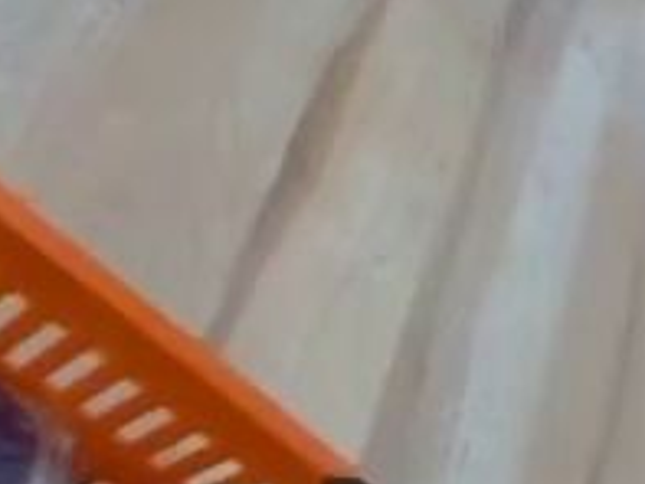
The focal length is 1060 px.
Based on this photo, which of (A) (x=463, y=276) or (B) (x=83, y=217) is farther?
(A) (x=463, y=276)

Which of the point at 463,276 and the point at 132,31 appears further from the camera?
the point at 463,276

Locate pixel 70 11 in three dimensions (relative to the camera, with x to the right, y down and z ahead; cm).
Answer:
(-5.5, -5.0, 22.8)

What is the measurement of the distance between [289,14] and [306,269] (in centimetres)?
6.8

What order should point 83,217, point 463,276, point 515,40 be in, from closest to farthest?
point 83,217 → point 463,276 → point 515,40

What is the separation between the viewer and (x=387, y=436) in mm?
247

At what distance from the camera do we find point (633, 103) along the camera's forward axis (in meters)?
0.37

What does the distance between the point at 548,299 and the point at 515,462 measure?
2.02 inches

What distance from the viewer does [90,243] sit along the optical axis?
0.21 meters

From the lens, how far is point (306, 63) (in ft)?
0.90

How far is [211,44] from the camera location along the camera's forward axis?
9.97 inches

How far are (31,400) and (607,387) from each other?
7.72 inches

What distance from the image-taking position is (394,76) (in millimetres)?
294

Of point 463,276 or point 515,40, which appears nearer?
point 463,276

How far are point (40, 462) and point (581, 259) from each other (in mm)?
204

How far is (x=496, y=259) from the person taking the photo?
29.5 centimetres

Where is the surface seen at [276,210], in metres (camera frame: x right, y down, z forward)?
(-0.012, -0.007, 0.248)

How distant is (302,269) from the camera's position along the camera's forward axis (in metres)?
0.25

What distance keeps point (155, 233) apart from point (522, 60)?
153 millimetres

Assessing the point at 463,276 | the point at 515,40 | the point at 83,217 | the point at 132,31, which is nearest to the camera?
the point at 83,217

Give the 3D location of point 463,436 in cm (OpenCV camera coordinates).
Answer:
(3.2, 4.7, 26.3)

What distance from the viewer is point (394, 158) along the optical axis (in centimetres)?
28.2

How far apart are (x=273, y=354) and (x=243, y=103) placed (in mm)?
61
